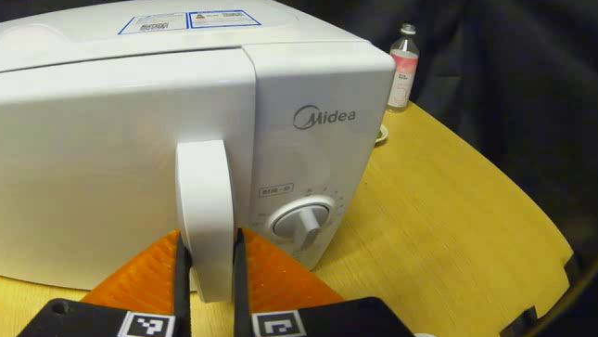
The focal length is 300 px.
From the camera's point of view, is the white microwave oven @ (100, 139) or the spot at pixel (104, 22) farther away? The spot at pixel (104, 22)
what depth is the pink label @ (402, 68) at About 50.2 cm
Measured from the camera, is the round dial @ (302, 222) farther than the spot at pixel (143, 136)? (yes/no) Yes
